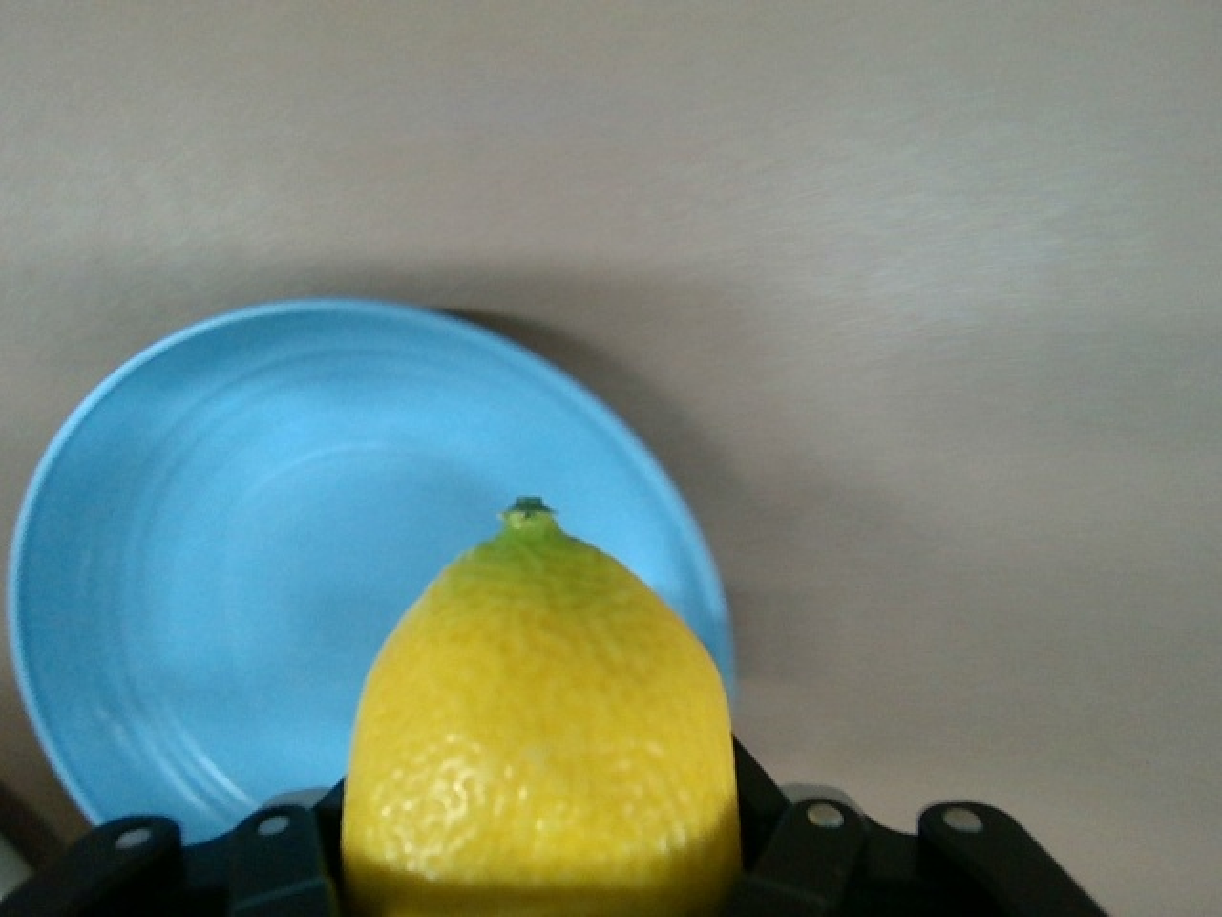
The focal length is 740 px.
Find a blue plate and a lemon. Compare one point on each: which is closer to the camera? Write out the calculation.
Blue plate: pixel (243, 507), depth: about 20.8 cm
Lemon: pixel (541, 768), depth: about 9.0 cm
Comparison: 9.0 < 20.8
Closer to the camera: lemon
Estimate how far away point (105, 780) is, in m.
0.216
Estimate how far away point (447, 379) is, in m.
0.190
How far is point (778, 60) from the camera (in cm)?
18.1
